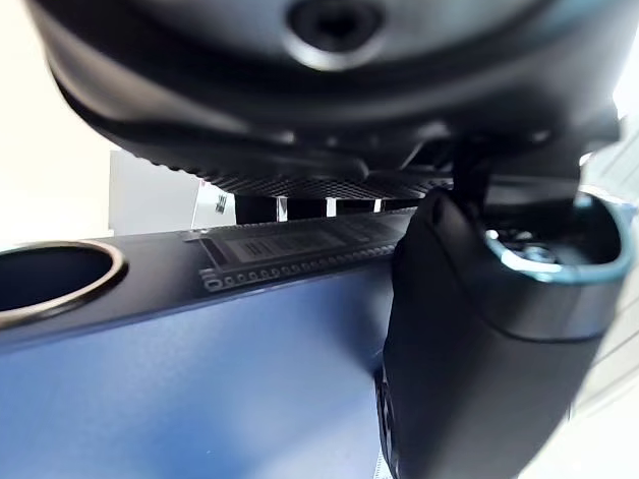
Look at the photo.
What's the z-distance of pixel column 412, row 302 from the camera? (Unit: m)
0.065 metres.

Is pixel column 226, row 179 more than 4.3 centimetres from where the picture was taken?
Yes.

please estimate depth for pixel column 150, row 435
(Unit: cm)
6.9 centimetres.

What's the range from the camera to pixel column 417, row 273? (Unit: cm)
6.3 centimetres.

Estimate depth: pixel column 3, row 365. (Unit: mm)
51 millimetres.

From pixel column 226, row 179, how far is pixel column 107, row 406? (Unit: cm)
5.3 centimetres.

